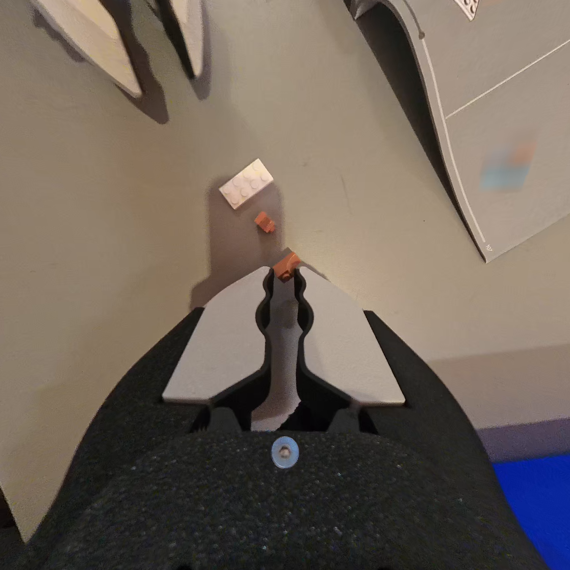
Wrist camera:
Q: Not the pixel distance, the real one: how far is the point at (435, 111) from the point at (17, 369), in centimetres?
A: roughly 31.4 cm
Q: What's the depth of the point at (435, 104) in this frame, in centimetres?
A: About 13.5 cm.
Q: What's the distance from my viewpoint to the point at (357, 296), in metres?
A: Close to 0.165 m.
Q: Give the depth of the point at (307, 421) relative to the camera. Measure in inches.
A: That's 6.8 in.
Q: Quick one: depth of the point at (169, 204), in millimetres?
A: Looks like 157 mm.
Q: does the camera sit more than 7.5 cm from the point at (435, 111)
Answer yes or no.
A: yes
